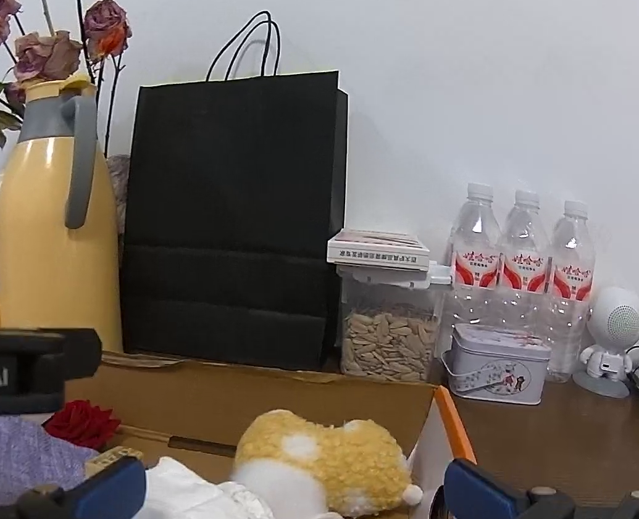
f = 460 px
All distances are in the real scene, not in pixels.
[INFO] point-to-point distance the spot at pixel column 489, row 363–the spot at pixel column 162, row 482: 35.6cm.
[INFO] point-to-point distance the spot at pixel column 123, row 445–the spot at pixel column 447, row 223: 44.8cm.
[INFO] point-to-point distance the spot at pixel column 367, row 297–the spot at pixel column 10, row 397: 38.9cm.
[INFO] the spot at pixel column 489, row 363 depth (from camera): 43.9cm.
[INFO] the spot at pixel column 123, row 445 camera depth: 29.7cm.
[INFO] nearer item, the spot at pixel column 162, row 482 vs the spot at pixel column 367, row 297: The spot at pixel column 162, row 482.
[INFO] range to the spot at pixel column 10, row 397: 10.1cm.
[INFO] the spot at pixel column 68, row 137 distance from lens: 39.9cm.
